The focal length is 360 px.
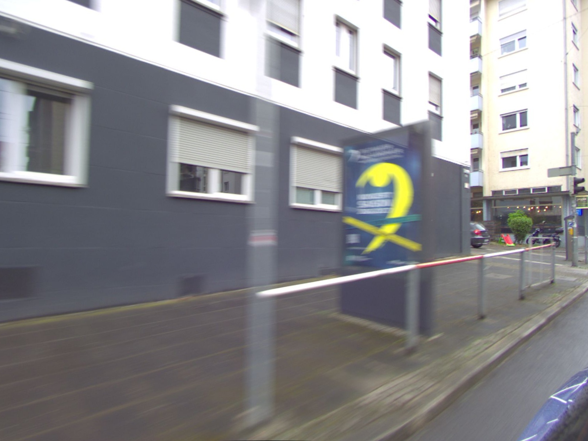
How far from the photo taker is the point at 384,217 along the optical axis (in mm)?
4982

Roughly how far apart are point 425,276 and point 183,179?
6417 millimetres

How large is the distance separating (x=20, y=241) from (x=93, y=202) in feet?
3.51

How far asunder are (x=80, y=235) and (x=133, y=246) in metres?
0.80

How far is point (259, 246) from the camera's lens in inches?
294

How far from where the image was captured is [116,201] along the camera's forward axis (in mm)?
5603

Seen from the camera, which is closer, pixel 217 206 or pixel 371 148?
pixel 371 148

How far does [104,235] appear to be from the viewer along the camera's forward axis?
5470 mm

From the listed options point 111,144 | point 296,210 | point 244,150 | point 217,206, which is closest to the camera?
point 111,144

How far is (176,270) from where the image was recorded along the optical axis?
625 centimetres

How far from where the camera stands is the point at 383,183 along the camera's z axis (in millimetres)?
5040

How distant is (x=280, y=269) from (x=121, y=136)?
4.03 m

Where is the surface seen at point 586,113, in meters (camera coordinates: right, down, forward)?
(20.67, -7.29, 27.28)

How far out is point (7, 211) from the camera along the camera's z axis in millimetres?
4637

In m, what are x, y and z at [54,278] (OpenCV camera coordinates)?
(-3.43, 0.80, 5.03)

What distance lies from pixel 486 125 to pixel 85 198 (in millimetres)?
29307

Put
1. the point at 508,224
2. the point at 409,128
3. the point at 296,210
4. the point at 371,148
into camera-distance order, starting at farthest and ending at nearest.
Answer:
the point at 508,224 → the point at 296,210 → the point at 371,148 → the point at 409,128

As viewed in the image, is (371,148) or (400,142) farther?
(371,148)

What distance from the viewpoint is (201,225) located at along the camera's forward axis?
21.6ft

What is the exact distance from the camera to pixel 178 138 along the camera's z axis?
20.8 feet

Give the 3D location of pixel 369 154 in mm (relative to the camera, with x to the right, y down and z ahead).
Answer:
(1061, -894, 5236)

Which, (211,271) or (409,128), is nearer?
(409,128)

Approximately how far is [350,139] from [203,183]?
5.32 m
